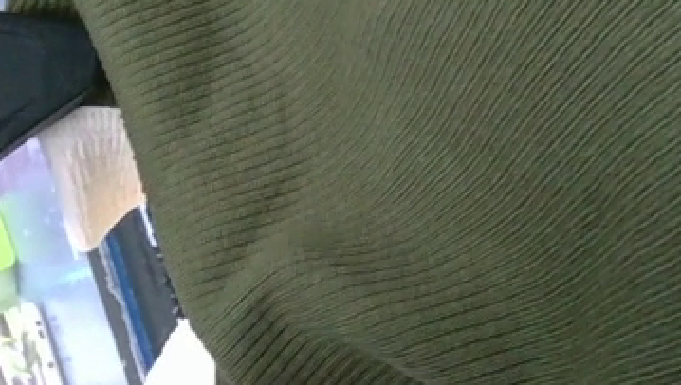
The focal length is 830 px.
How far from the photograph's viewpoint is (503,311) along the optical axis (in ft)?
0.35

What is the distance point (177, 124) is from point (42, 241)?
41.2 cm

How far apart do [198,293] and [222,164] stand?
2.4 cm

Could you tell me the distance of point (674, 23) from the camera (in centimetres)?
8.1

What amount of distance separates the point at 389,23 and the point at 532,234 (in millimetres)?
35

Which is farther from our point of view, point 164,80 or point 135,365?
point 135,365

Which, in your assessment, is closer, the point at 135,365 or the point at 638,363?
the point at 638,363

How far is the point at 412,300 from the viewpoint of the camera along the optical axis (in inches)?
4.62

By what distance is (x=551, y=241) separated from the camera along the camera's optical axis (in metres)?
0.10

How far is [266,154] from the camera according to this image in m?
0.14

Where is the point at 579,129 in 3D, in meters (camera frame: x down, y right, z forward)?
(-0.007, 0.026, 0.092)

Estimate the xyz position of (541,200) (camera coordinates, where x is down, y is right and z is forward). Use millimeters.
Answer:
(1, 24, 98)

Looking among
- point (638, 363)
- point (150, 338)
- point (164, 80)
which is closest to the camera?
point (638, 363)

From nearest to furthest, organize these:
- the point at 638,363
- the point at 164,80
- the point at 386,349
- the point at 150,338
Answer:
the point at 638,363
the point at 386,349
the point at 164,80
the point at 150,338

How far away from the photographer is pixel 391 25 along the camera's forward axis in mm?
113

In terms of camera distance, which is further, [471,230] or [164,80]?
[164,80]

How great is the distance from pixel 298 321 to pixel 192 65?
0.165 feet

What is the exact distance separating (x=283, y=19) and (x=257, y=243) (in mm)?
38

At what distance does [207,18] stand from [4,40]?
4.3 cm

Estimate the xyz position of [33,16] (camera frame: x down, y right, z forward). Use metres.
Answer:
(-0.035, -0.061, 0.163)

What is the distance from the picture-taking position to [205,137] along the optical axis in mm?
147

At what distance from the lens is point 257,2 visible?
143 millimetres

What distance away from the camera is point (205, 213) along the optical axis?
0.478 feet
